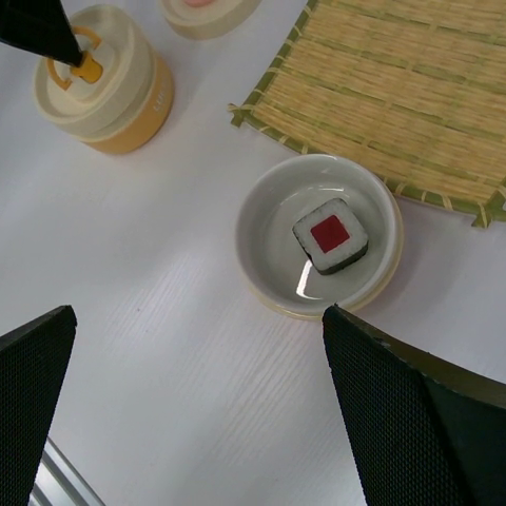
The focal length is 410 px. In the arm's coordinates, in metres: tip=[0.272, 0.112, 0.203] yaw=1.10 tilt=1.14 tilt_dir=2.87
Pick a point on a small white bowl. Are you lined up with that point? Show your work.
Small white bowl: pixel (277, 269)
Where the gripper would land, going straight down: (295, 333)
Error right in the picture ≈ -0.009 m
Error up in the picture ≈ 0.048 m
Picture right, in the arm's axes = (cos(yaw), sin(yaw)) = (cos(1.10), sin(1.10)) = (0.454, 0.891)
Picture up, in the arm's axes = (-sin(yaw), cos(yaw)) = (-0.891, 0.454)
Move = error right * picture right + error up * picture up = -0.009 * (0.454, 0.891) + 0.048 * (-0.891, 0.454) = (-0.047, 0.014) m
Target = tip + move = (0.272, 0.112) + (-0.047, 0.014) = (0.225, 0.126) m
Length of the move = sqrt((-0.047)^2 + 0.014^2) = 0.049 m
Lined up (within 0.02 m)? 0.049 >= 0.02, so no
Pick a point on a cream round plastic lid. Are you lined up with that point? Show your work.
Cream round plastic lid: pixel (193, 18)
Where the gripper would land, going straight down: (295, 333)
Error right in the picture ≈ -0.082 m
Error up in the picture ≈ 0.302 m
Picture right, in the arm's axes = (cos(yaw), sin(yaw)) = (cos(1.10), sin(1.10)) = (0.454, 0.891)
Picture up, in the arm's axes = (-sin(yaw), cos(yaw)) = (-0.891, 0.454)
Move = error right * picture right + error up * picture up = -0.082 * (0.454, 0.891) + 0.302 * (-0.891, 0.454) = (-0.306, 0.064) m
Target = tip + move = (0.272, 0.112) + (-0.306, 0.064) = (-0.034, 0.176) m
Length of the move = sqrt((-0.306)^2 + 0.064^2) = 0.313 m
Lined up (within 0.02 m)? 0.313 >= 0.02, so no
